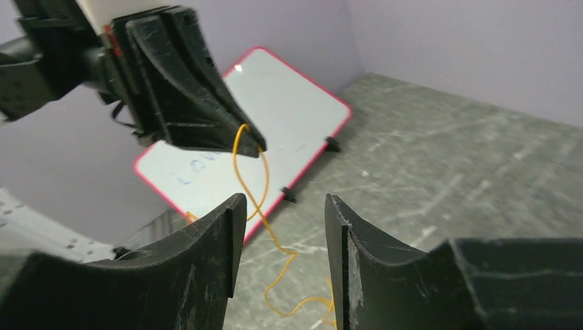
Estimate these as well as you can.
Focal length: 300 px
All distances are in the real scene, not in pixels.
The distance of the spot at pixel (208, 217) from the spot at pixel (403, 301) is about 79mm.
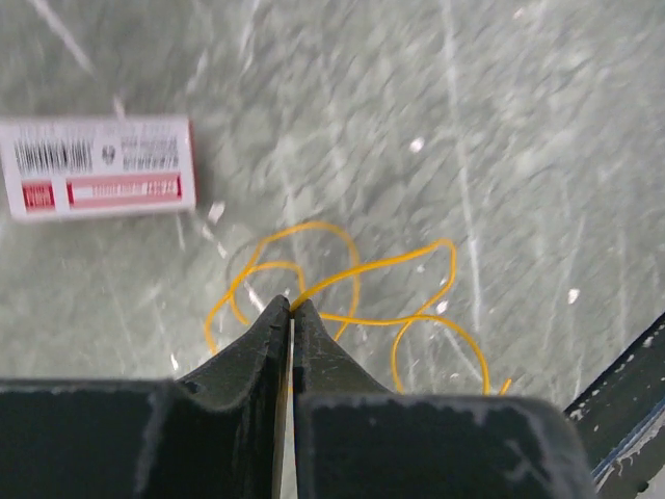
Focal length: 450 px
The distance of the spot at pixel (427, 218) from the spot at pixel (410, 189) is about 20mm.
